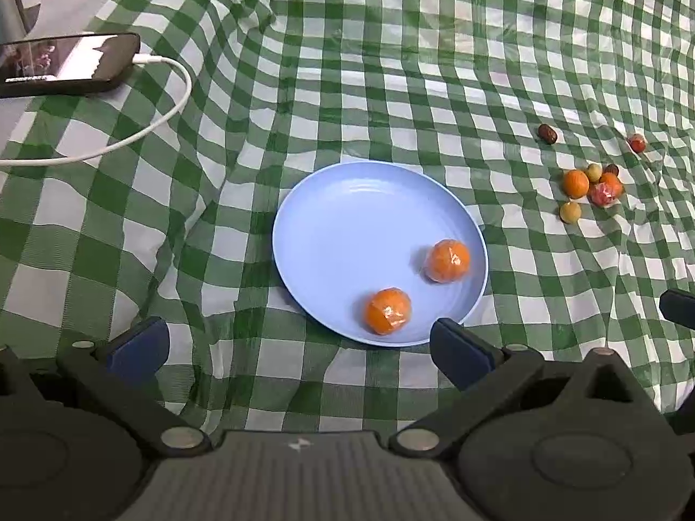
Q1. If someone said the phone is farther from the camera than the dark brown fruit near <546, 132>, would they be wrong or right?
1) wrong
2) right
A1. 1) wrong

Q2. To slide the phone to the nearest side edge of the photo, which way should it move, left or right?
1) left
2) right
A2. 1) left

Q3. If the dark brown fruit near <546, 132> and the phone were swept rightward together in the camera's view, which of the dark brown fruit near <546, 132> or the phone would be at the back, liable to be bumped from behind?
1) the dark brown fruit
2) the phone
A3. 2) the phone

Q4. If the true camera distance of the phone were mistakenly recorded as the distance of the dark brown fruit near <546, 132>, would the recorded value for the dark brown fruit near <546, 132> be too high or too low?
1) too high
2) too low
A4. 2) too low

